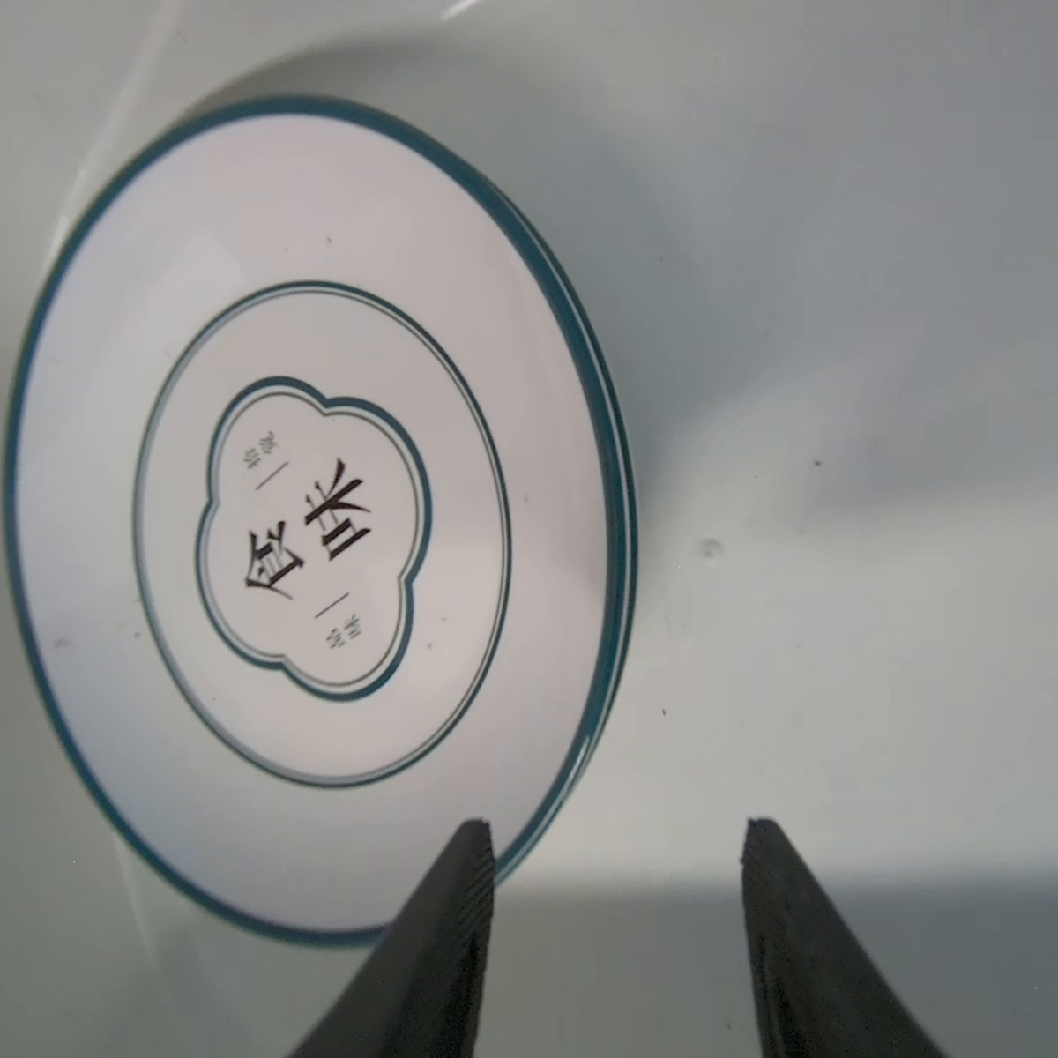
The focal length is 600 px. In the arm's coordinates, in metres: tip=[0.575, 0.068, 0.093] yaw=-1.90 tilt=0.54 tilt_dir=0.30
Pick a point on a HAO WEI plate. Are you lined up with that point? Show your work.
HAO WEI plate: at (321, 509)
Where the gripper would land: (688, 720)
Offset right in the image ~ -0.097 m
Offset up in the image ~ 0.048 m
Image right, in the arm's axes = (cos(yaw), sin(yaw)) = (cos(-1.90), sin(-1.90)) = (-0.323, -0.946)
Image up, in the arm's axes = (-sin(yaw), cos(yaw)) = (0.946, -0.323)
Move = offset right * image right + offset up * image up = -0.097 * (-0.323, -0.946) + 0.048 * (0.946, -0.323) = (0.077, 0.076) m
Target = tip + move = (0.575, 0.068) + (0.077, 0.076) = (0.652, 0.144) m
Distance to move = sqrt(0.077**2 + 0.076**2) = 0.108 m
Lined up (within 0.02 m)? 0.108 >= 0.02, so no
